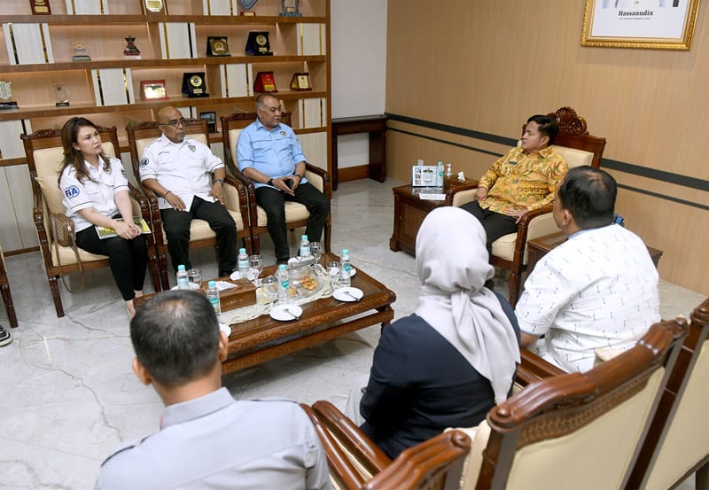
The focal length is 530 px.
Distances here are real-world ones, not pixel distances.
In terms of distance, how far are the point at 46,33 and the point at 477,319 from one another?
3.85 m

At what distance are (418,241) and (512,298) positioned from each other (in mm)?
1999

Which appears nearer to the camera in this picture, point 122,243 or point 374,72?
point 122,243

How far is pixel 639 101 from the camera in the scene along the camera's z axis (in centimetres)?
362

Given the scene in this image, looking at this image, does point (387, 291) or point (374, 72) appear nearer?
point (387, 291)

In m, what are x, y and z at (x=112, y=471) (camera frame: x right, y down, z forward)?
(-0.42, 0.40, 0.92)

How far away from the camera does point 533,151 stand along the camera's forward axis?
11.5ft

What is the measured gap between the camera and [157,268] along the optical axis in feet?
11.0

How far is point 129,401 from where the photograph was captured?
2.45 metres

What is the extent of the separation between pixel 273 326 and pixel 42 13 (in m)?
3.03

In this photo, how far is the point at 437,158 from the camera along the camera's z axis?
5.48 m

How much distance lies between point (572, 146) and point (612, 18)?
95 cm

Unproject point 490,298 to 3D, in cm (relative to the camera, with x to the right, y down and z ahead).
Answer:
(37, 14, 143)

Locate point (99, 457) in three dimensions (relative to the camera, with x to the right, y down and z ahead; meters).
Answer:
(-1.03, 0.86, 2.12)

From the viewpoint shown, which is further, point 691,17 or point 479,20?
point 479,20

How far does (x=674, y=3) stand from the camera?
3311 mm

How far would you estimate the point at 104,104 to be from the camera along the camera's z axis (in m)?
4.04

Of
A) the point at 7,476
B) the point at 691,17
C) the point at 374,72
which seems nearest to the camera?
the point at 7,476

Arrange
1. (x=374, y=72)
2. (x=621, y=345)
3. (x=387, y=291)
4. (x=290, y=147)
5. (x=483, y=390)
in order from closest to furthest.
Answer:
(x=483, y=390) < (x=621, y=345) < (x=387, y=291) < (x=290, y=147) < (x=374, y=72)

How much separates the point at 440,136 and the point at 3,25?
3.75 meters

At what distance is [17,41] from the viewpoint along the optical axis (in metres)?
3.64

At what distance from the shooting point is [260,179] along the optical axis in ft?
12.6

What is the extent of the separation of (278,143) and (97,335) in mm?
1855
